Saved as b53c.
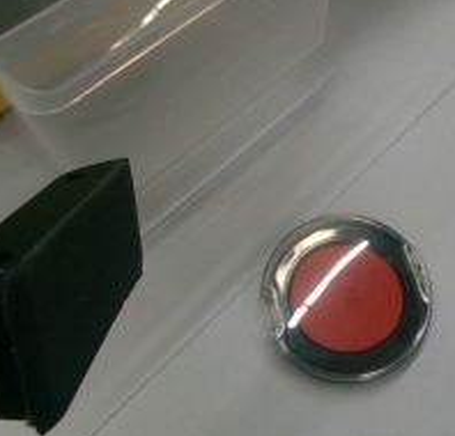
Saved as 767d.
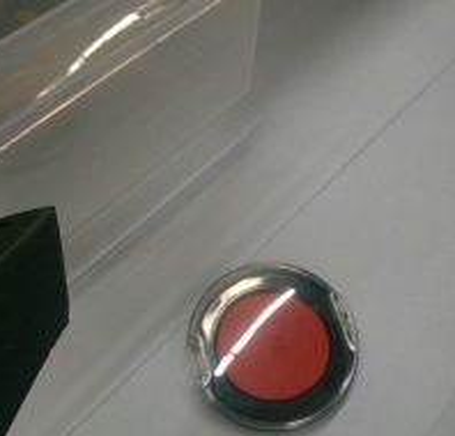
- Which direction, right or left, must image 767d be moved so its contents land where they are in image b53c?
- Right
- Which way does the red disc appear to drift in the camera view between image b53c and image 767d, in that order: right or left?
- Left
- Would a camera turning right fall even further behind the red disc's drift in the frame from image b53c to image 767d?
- Yes
